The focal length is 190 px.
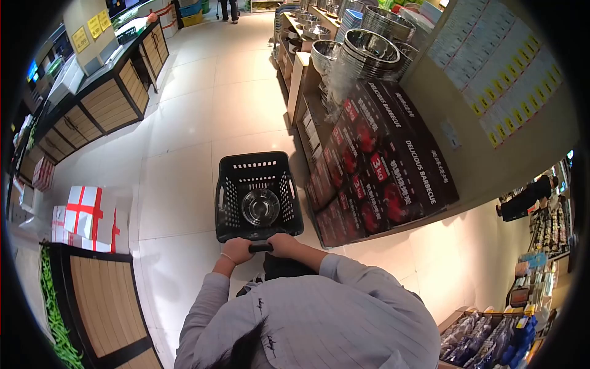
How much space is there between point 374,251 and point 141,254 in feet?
6.55

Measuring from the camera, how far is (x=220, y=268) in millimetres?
466

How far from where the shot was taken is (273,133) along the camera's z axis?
1699mm

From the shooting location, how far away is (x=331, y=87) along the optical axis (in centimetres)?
78.9

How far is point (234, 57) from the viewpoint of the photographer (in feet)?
6.16

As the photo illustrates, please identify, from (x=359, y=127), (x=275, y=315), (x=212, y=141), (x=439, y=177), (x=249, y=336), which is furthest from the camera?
(x=212, y=141)

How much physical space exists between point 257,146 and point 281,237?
1.23 meters

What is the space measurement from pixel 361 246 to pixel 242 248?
48.64 inches

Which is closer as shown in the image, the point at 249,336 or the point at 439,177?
the point at 249,336

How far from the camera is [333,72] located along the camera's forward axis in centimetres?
70.1

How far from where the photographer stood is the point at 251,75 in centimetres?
188.6

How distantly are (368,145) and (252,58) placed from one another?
210.9 cm

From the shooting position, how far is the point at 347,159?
772mm

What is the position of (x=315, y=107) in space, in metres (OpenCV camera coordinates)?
(0.144, -0.578, 1.283)

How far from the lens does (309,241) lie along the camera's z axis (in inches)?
54.72

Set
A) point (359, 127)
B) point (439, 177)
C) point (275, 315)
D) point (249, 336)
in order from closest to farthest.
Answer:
point (249, 336) → point (275, 315) → point (439, 177) → point (359, 127)

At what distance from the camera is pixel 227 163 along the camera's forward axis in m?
1.03

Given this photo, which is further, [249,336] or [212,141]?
[212,141]

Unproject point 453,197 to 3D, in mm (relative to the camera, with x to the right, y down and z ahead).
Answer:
(489, 30, 440)

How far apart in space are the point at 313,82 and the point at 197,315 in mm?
1343

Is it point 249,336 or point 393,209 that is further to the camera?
point 393,209

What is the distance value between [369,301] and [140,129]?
7.948 ft

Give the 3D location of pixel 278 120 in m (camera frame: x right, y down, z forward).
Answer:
(-0.169, -0.641, 1.748)
